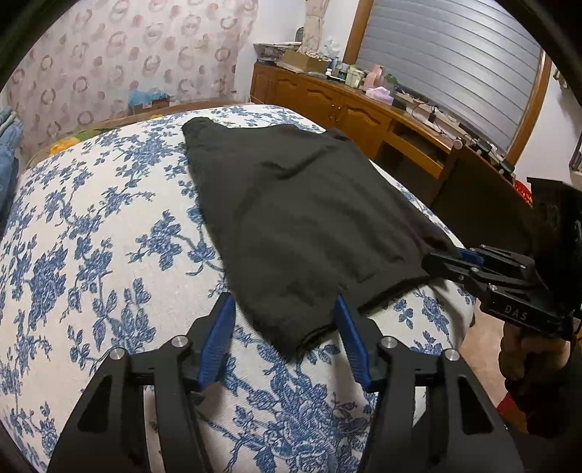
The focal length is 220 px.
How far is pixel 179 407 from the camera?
0.048m

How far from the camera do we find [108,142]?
0.222m

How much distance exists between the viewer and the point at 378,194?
0.223 meters

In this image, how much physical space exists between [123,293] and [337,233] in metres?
0.158

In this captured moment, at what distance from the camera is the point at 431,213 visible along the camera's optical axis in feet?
0.809

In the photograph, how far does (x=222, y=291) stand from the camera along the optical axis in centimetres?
13.1

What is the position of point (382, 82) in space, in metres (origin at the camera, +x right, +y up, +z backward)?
(0.675, 1.130, -1.157)

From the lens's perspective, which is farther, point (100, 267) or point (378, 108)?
point (378, 108)

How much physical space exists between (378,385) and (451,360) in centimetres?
3.2

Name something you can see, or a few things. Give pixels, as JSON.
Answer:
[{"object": "blue-flowered white bed cover", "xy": [91, 254]}]

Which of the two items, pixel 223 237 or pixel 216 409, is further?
pixel 223 237

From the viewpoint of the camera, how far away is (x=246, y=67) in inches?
63.31

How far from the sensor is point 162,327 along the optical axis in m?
0.107

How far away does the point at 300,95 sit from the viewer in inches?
55.93

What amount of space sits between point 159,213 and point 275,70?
1957 millimetres

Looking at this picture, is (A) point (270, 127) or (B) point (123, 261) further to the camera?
(A) point (270, 127)

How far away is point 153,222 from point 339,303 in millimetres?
145

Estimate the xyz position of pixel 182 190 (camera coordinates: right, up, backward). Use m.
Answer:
(-0.092, 0.049, -0.182)
